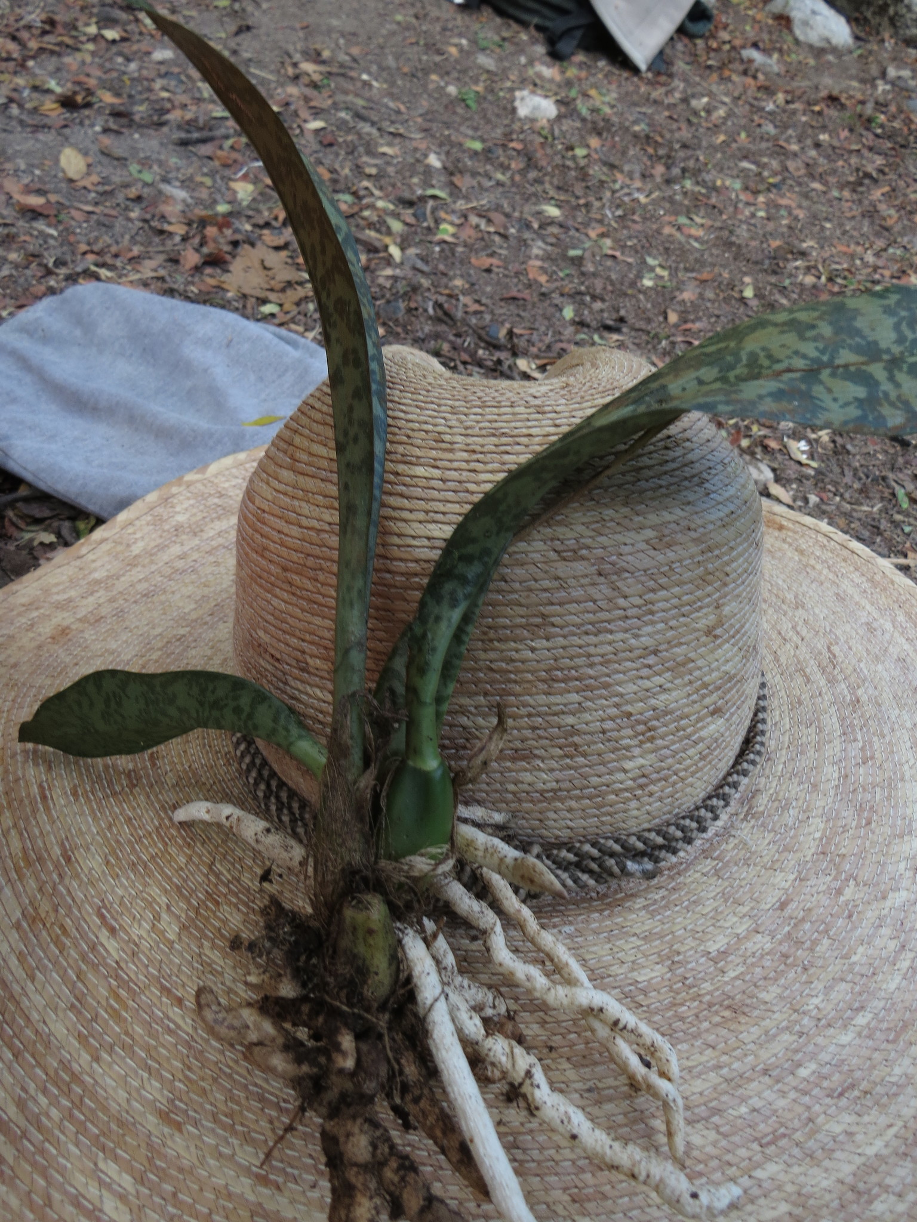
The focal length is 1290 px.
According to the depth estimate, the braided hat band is 41.3 cm from the camera.
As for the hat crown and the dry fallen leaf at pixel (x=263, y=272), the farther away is the dry fallen leaf.
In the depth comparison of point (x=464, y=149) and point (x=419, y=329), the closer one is point (x=419, y=329).
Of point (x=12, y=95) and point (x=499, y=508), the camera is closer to point (x=499, y=508).
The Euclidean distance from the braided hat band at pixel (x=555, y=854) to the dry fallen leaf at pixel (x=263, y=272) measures 78.7 cm.
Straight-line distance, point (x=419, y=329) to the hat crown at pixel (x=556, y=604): 72.3 cm.
